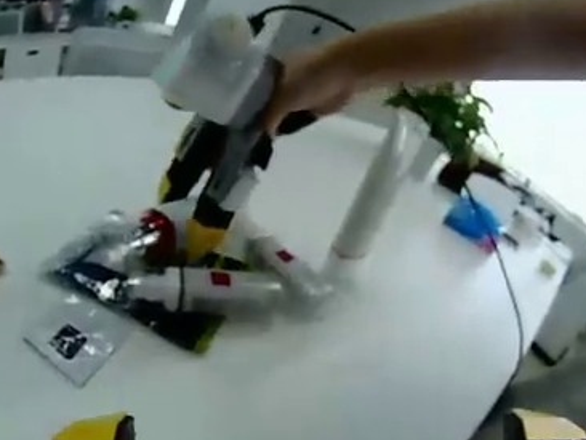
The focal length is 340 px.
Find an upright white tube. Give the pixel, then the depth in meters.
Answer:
(369, 200), 0.311 meters

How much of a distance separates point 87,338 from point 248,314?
13.2cm

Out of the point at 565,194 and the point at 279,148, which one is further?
the point at 565,194

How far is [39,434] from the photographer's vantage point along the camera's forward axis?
12.1 centimetres

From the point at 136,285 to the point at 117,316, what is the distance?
0.092 ft

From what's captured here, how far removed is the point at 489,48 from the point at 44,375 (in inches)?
14.71

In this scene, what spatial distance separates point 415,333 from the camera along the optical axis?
320 millimetres

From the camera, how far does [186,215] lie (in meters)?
0.290

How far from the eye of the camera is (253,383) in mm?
212

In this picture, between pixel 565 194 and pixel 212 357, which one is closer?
pixel 212 357

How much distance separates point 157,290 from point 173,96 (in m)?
0.133

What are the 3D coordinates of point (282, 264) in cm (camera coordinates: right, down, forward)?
(-0.9, 3.9, 29.7)

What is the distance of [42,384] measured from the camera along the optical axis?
0.148 meters

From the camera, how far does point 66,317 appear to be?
0.196 metres

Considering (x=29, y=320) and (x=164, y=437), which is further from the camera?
(x=29, y=320)

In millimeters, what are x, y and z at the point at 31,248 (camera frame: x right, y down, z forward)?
(-233, 14, 235)

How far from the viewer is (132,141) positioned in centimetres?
49.2

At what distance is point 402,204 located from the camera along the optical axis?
26.69 inches
